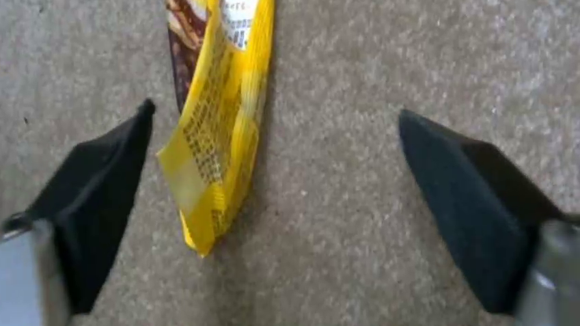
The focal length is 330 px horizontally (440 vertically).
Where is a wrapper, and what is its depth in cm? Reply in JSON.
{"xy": [218, 71], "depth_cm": 14.2}
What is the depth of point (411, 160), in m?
0.12
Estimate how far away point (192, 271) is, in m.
0.15
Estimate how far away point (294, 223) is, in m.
0.15
